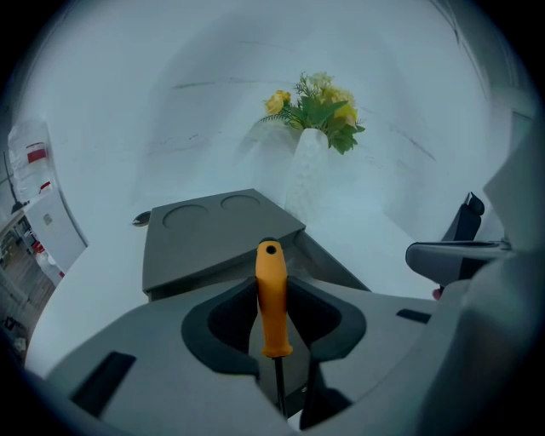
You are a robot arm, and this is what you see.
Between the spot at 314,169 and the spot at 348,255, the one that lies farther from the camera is the spot at 348,255.
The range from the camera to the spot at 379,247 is 0.266 m.
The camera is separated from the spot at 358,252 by 0.250 m.
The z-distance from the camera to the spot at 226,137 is 0.260 m.
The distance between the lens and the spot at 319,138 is 0.183 m.
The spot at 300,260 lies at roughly 0.202 m from the camera.
